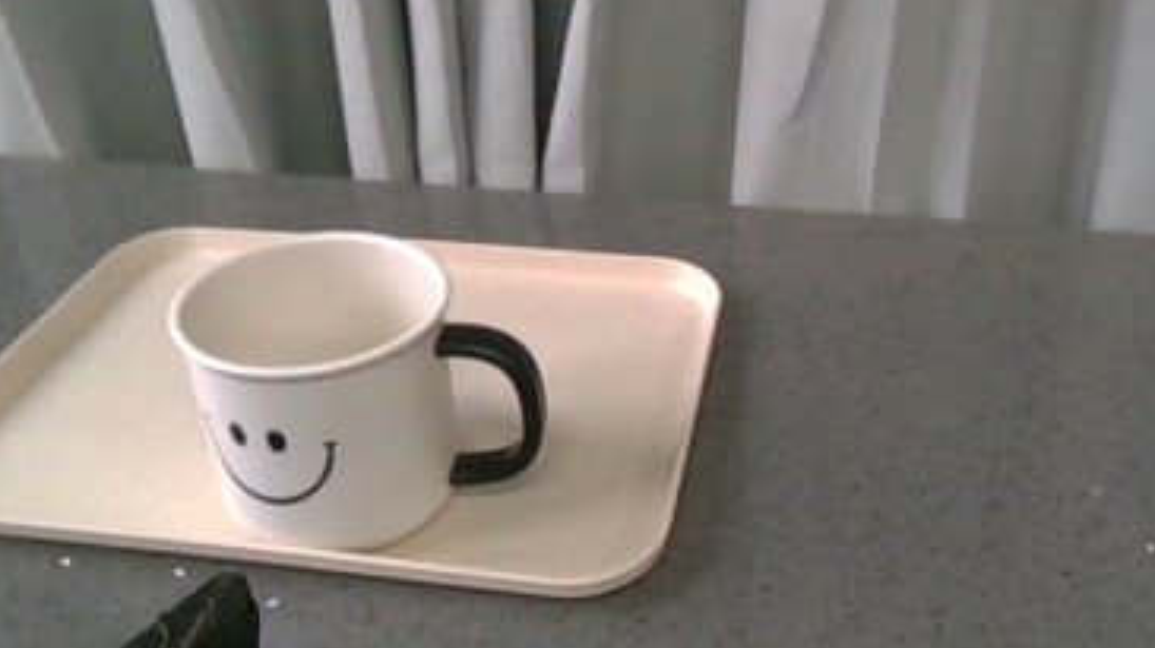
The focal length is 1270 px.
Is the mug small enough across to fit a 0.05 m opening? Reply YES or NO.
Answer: NO
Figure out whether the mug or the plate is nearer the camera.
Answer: The mug
